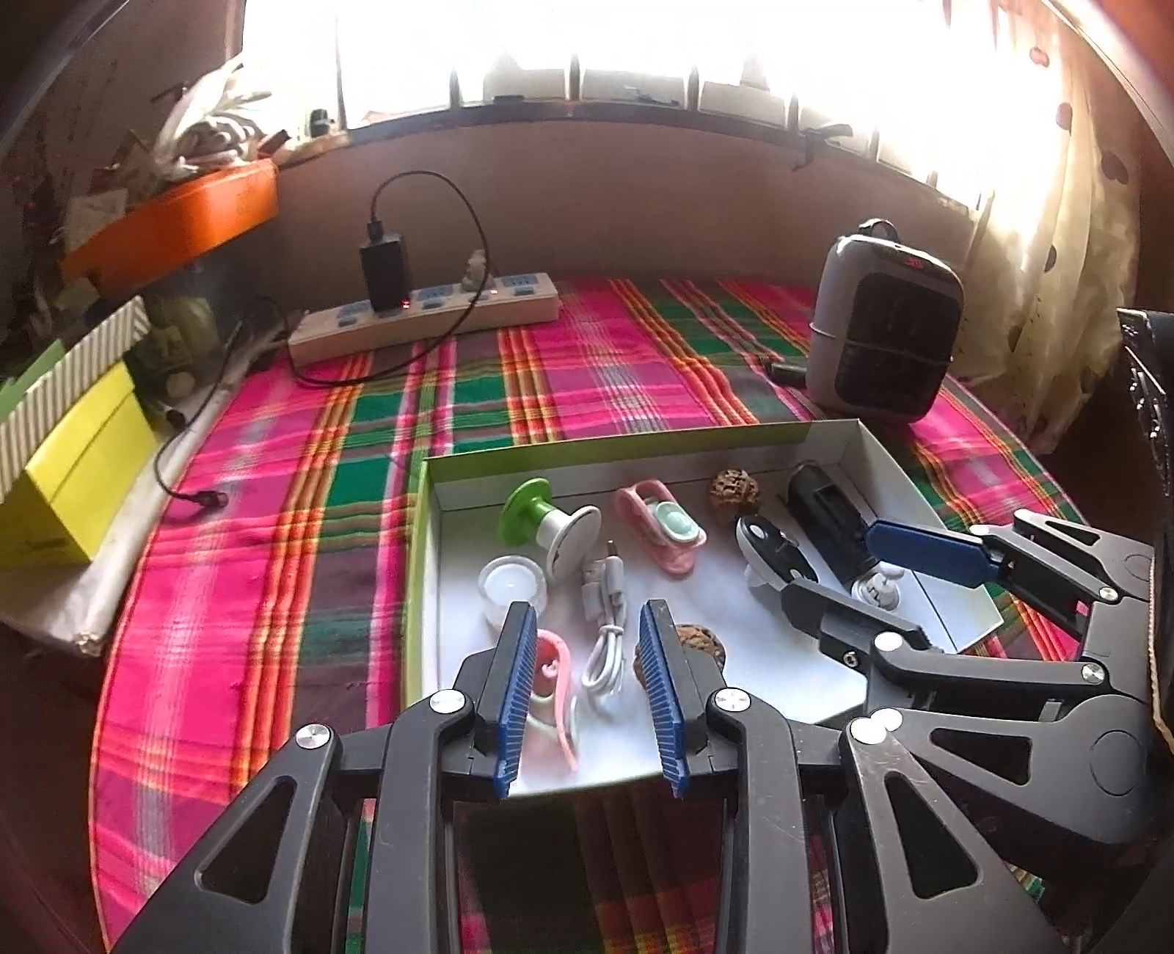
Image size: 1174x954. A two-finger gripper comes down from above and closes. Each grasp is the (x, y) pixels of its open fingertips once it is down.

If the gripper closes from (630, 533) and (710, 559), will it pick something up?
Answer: No

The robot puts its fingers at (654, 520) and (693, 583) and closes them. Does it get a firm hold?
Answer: No

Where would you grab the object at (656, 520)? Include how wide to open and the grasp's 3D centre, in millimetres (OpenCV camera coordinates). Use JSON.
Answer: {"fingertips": [[648, 586], [712, 536]], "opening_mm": 43, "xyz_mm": [42, 27, 197]}

